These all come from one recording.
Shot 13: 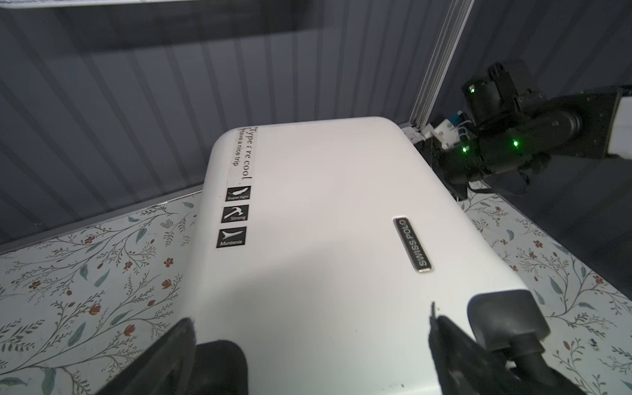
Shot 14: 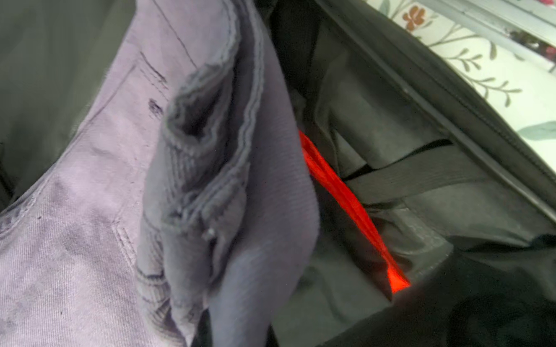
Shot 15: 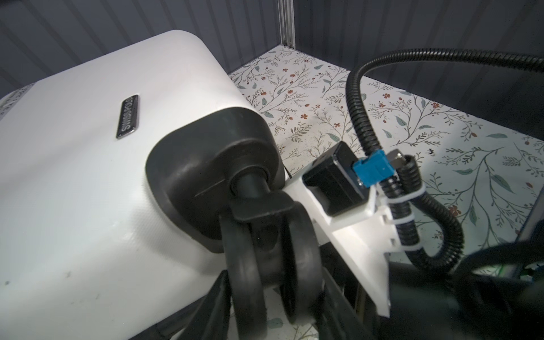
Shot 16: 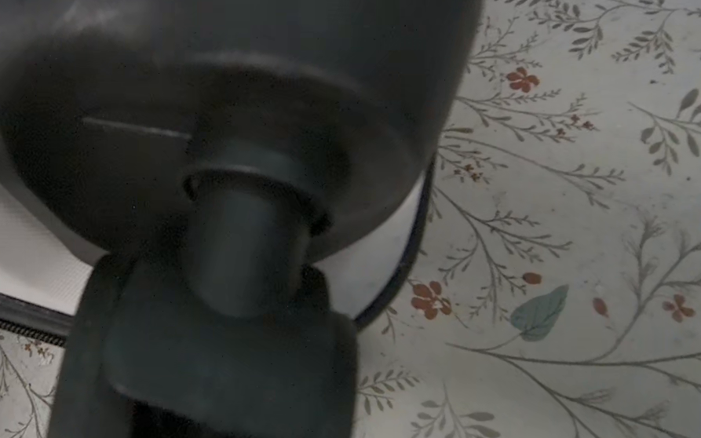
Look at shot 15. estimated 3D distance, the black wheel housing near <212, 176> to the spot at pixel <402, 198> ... 107 mm
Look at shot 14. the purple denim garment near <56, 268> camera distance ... 181 mm
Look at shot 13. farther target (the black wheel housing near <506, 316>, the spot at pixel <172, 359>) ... The black wheel housing near <506, 316>
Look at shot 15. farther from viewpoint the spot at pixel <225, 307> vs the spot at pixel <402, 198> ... The spot at pixel <402, 198>
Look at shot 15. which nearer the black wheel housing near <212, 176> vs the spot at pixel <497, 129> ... The black wheel housing near <212, 176>
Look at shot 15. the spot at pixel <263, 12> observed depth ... 629 mm
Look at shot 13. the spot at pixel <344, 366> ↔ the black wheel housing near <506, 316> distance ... 135 mm
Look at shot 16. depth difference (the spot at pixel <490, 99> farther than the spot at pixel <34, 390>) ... 83 mm
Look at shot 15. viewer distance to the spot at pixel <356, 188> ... 104 mm
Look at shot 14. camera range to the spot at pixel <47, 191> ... 179 mm
